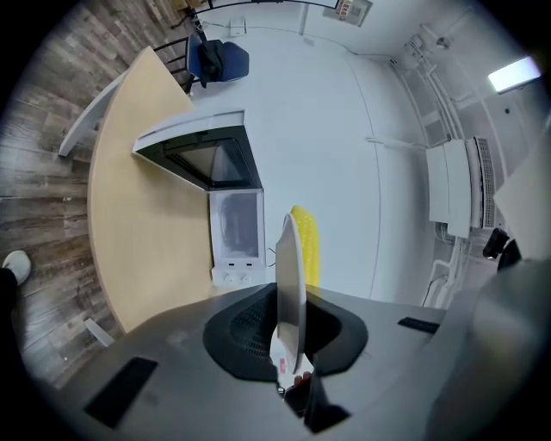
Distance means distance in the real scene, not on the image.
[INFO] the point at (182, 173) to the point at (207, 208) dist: 20 centimetres
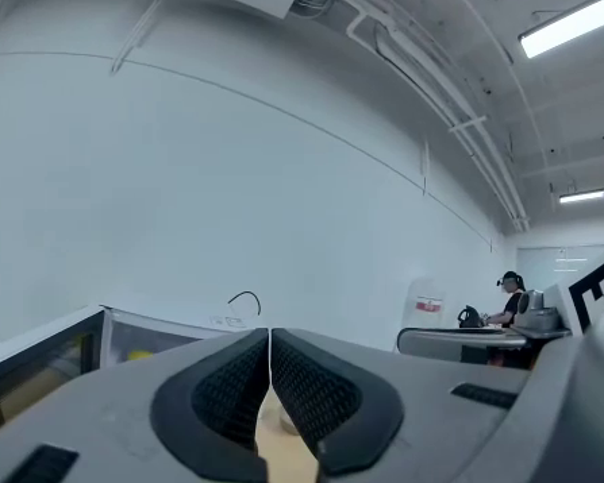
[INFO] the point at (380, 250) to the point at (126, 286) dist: 153 centimetres
